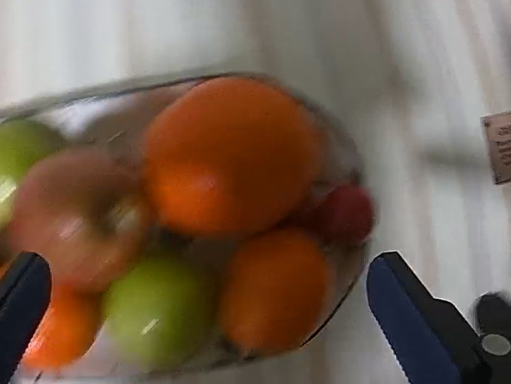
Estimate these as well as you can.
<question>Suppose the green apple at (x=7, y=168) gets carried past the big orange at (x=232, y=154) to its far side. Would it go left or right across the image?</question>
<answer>right</answer>
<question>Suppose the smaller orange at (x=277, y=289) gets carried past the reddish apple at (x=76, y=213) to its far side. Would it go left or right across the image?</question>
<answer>left</answer>
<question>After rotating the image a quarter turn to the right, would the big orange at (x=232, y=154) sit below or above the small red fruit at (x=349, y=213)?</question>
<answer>above</answer>
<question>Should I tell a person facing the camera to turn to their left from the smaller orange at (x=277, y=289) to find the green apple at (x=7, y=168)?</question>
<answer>no</answer>
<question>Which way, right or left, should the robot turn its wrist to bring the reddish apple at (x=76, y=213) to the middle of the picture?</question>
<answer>left</answer>
